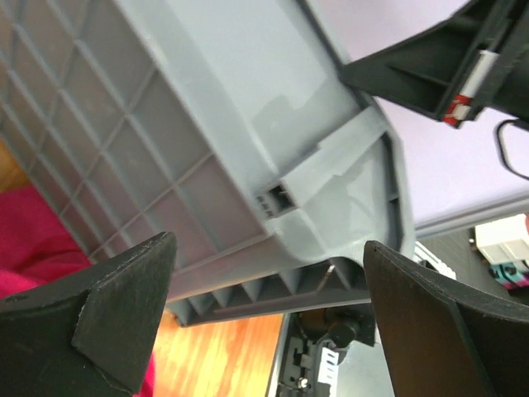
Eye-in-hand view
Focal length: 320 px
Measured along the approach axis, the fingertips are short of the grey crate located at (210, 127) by 0.049 meters.
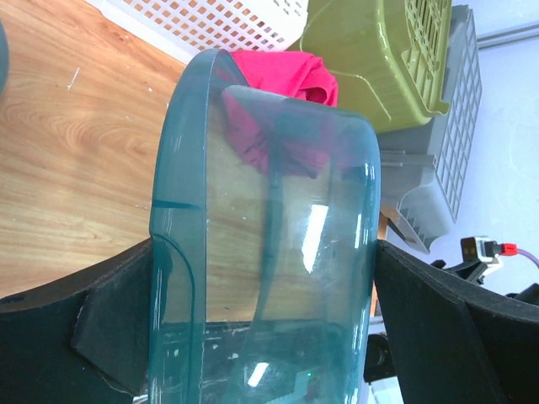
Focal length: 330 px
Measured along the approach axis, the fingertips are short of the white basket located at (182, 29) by 0.262 meters.
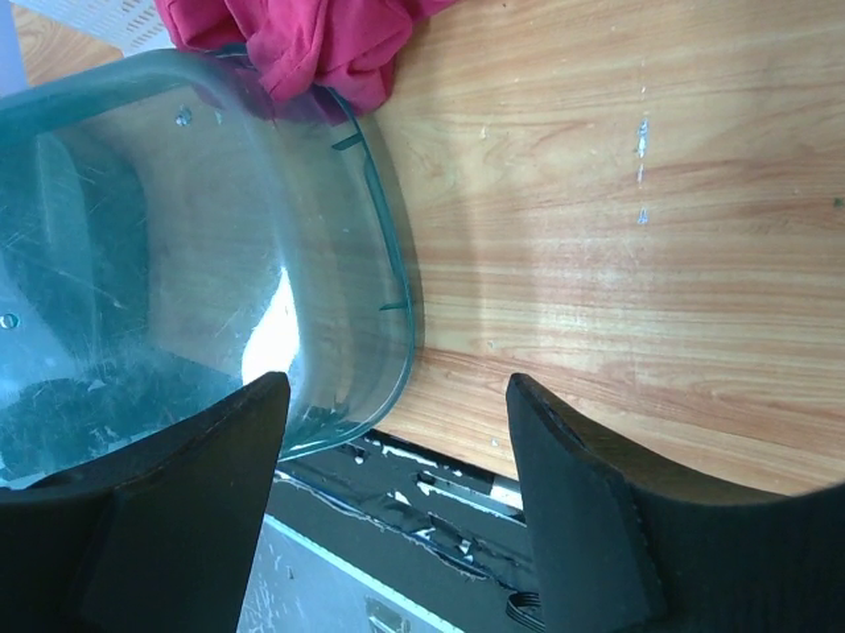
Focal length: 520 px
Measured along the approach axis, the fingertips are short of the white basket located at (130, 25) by 0.354 meters.
